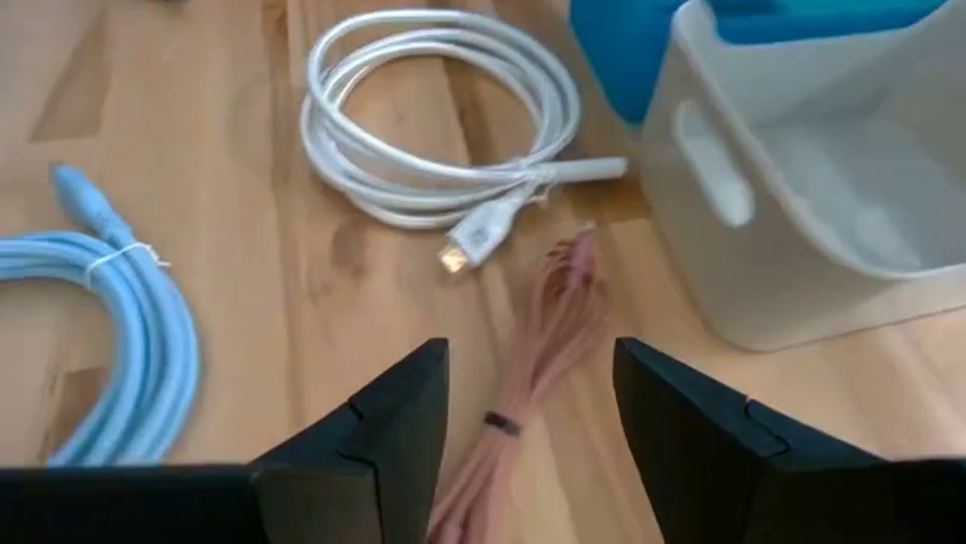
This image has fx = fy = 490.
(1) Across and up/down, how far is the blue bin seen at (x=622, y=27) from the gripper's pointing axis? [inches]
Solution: 2.2 to the right, then 3.4 up
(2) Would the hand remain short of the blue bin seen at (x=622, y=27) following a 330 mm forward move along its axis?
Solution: No
